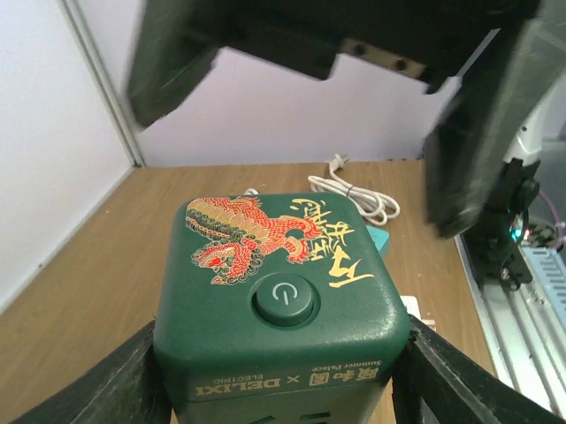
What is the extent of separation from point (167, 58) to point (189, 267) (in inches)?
2.38

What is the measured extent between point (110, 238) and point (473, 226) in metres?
0.631

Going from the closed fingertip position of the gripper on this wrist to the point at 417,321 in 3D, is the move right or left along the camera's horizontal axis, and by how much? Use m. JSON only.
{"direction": "right", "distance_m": 0.034}

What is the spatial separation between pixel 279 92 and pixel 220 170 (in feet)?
0.726

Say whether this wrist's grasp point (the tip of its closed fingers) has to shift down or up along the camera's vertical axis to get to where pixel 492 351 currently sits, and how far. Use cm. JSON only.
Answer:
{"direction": "down", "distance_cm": 12.4}

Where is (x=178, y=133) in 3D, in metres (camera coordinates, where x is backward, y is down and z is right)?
(-0.863, -0.204, -0.258)

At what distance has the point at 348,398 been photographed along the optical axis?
8.2 cm

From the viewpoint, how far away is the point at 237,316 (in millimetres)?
73

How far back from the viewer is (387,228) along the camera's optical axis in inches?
22.97

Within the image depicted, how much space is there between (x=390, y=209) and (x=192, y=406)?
0.586 meters

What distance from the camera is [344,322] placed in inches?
2.89

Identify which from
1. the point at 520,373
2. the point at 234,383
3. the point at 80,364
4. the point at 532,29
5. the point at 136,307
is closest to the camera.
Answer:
the point at 234,383

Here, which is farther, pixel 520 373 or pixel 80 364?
pixel 80 364

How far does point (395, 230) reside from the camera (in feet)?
1.894

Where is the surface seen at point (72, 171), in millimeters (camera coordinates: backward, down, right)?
(-718, -92, -436)

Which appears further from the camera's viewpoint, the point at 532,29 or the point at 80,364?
the point at 80,364

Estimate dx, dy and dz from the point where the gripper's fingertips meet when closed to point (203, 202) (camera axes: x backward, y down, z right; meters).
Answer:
(-0.007, -0.038, -0.024)

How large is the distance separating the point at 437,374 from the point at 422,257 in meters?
0.493

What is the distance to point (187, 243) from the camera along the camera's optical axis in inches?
3.53

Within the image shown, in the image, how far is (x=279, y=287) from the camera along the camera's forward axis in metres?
0.076

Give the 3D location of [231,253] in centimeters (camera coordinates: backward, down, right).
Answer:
(-8.7, 1.0, -1.3)

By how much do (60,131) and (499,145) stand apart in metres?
0.792

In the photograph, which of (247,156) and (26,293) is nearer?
(26,293)

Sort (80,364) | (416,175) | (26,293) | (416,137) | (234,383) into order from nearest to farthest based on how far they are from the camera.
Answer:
(234,383) < (80,364) < (26,293) < (416,175) < (416,137)

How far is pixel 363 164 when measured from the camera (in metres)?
0.749

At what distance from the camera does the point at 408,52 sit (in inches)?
5.49

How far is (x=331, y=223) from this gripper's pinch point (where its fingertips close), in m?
0.035
